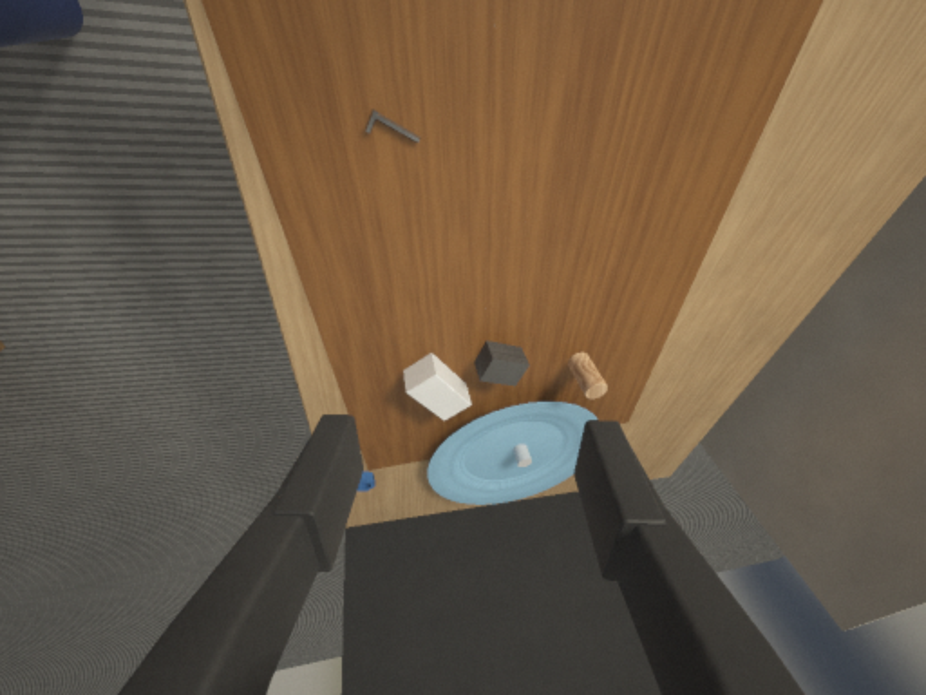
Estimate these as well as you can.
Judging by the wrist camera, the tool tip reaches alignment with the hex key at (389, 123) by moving up.
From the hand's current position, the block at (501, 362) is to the right.
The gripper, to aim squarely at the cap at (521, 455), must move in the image down.
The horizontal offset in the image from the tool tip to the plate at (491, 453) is 0.03 metres to the right.
